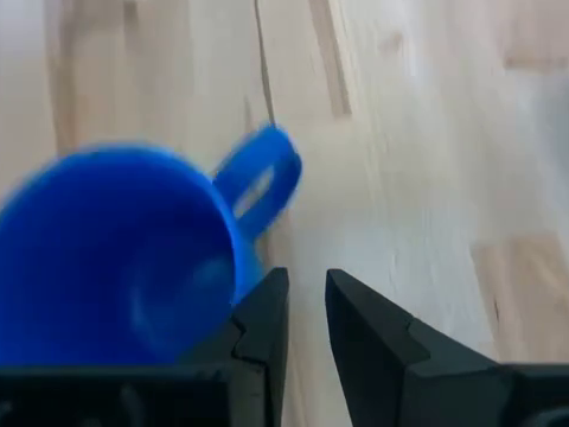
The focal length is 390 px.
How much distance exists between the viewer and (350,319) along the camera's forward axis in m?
0.08

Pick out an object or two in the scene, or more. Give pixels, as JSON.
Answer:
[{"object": "mug", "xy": [116, 267]}]

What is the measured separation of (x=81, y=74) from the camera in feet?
0.77

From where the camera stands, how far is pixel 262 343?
6.4 centimetres

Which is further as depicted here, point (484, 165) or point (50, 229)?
point (484, 165)

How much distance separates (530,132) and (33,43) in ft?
0.99

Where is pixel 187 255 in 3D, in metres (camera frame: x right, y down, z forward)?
(-0.042, 0.018, 0.164)

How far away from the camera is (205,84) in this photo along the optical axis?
226 millimetres

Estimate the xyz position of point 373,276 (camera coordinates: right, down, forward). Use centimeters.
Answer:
(4.4, 3.2, 19.2)

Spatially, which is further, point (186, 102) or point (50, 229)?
point (186, 102)

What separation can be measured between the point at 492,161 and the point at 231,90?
0.485 feet

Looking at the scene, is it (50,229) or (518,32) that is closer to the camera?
(50,229)

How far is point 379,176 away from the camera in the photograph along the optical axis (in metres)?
0.20

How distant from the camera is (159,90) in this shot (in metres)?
0.23

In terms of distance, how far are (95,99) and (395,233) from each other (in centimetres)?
19.1

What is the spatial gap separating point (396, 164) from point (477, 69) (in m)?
0.07

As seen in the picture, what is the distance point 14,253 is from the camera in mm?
121

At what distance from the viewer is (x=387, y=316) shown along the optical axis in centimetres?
7.5
